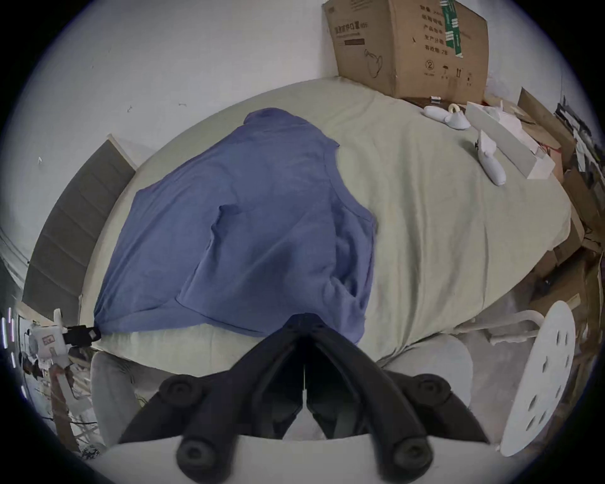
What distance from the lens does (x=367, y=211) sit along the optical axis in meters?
0.21

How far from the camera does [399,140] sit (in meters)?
0.27

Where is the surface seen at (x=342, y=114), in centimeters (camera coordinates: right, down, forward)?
(10.0, -31.7, 36.7)

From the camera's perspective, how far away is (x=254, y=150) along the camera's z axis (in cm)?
30.3

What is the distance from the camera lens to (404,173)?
0.23 meters

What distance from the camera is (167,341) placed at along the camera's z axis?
179mm

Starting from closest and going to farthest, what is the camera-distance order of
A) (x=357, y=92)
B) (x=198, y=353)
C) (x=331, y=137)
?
(x=198, y=353) < (x=331, y=137) < (x=357, y=92)

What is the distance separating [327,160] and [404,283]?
219 mm

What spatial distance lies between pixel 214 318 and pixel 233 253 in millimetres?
79

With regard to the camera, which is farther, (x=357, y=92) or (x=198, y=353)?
(x=357, y=92)

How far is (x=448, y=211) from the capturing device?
180mm

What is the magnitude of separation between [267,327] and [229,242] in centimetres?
11.5

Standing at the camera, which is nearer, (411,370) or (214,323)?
(411,370)

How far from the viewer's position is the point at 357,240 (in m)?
0.18

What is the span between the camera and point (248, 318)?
16.2cm

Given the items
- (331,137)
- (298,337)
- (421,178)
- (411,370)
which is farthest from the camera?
(331,137)

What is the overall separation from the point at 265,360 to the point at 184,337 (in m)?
0.19

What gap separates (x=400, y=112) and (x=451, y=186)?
0.958 feet

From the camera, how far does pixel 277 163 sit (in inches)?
10.85

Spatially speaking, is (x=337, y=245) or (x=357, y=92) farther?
(x=357, y=92)

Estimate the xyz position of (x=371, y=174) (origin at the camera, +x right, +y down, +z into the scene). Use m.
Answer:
(0.103, -0.100, 0.240)

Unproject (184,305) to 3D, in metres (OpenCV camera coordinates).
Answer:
(-0.147, 0.079, 0.183)

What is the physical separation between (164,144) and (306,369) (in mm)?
1405
